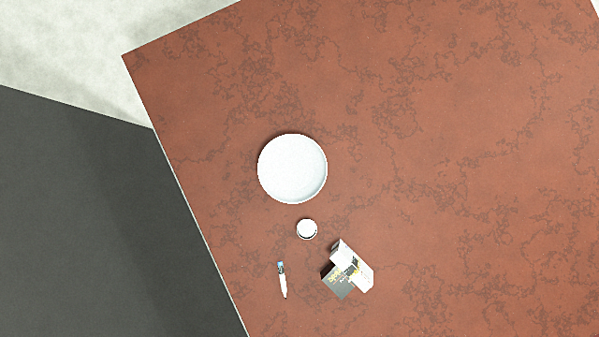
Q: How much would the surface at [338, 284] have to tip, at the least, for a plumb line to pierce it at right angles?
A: 0 degrees
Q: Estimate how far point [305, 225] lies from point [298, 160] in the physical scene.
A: 15.8 cm
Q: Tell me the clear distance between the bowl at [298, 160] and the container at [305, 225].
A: 4.5 cm
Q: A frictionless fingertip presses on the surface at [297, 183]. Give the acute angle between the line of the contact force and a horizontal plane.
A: 89 degrees
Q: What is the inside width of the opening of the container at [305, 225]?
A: 4.6 cm
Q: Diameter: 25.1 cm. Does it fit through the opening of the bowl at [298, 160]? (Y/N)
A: N
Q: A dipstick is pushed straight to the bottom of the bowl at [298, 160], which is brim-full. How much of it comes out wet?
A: 4.6 cm
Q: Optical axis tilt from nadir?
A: 0 degrees
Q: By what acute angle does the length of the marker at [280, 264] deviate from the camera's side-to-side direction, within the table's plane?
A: 81 degrees
